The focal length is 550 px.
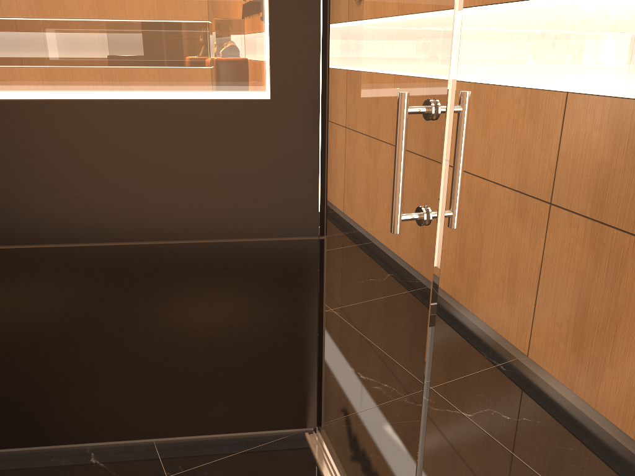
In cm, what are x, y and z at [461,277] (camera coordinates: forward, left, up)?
(344, -90, -25)

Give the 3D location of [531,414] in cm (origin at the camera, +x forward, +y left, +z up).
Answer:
(259, -101, -83)

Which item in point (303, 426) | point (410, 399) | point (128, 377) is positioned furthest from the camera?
point (303, 426)

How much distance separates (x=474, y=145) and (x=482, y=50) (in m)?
0.52

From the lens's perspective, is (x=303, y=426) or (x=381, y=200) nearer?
(x=381, y=200)

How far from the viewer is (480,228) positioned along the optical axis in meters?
3.20

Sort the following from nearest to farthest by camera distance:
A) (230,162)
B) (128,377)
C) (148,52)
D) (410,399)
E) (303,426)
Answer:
(410,399)
(148,52)
(230,162)
(128,377)
(303,426)

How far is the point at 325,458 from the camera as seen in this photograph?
227cm

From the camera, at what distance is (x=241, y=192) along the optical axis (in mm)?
2025

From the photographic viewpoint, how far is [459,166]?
49.8 inches

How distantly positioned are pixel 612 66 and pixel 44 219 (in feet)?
7.43

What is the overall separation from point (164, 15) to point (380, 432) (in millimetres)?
1502

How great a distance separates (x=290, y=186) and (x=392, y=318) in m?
0.74

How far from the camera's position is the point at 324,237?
6.70 ft

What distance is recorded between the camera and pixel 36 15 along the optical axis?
1.76 metres

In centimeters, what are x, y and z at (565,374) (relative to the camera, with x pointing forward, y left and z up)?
(262, -118, -65)

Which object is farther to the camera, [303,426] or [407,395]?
[303,426]

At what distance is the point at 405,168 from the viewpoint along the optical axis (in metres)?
1.35

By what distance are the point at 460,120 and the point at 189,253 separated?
47.7 inches

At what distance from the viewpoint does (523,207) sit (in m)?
2.81

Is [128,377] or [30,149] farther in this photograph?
[128,377]

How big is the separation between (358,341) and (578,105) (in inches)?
58.6

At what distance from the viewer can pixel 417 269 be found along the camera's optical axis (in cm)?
134
